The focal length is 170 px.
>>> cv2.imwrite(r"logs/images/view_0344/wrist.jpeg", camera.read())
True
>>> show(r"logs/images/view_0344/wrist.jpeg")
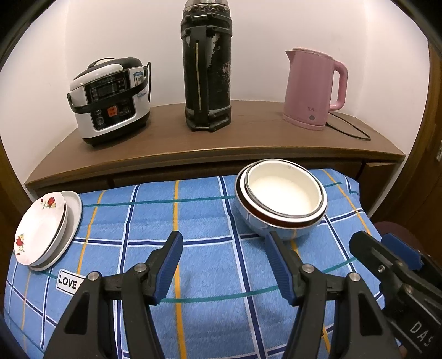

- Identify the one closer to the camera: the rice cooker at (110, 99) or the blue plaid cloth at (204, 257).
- The blue plaid cloth
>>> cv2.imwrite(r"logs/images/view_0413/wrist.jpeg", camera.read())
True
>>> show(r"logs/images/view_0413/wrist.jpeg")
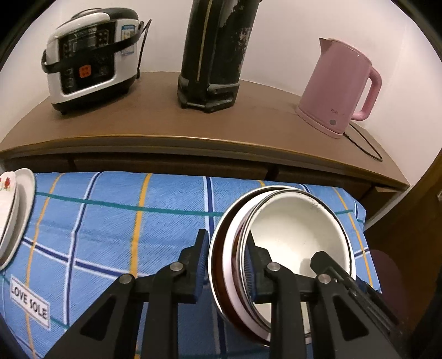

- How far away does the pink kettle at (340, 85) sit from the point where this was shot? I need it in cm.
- 24.9 centimetres
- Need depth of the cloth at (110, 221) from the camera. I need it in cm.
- 15.7 centimetres
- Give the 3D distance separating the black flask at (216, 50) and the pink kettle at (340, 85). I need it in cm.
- 27.4 centimetres
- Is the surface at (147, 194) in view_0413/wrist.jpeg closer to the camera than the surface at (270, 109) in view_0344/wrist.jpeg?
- Yes
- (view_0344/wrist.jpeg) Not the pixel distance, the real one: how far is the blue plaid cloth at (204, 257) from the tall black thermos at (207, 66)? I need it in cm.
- 33.5 centimetres
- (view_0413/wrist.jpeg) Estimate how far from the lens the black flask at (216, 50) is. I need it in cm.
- 18.0 centimetres
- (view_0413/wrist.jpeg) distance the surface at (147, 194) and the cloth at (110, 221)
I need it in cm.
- 5.6 centimetres
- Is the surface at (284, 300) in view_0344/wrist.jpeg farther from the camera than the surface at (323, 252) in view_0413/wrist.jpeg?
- Yes
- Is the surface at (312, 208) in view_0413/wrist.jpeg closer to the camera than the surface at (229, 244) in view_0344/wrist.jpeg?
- Yes
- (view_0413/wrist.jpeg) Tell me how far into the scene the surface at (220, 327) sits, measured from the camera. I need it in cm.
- 11.7 centimetres
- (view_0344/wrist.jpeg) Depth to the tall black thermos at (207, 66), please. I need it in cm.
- 26.9 centimetres
